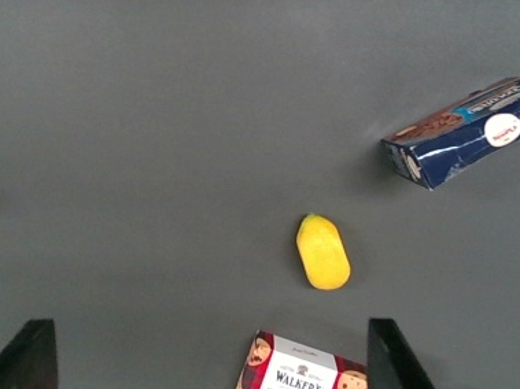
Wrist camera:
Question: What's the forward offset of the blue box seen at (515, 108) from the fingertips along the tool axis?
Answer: 0.303 m

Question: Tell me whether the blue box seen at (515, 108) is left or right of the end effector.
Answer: Right

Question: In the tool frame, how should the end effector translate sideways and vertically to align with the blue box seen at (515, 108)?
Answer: Right 0.243 m, up 0.048 m

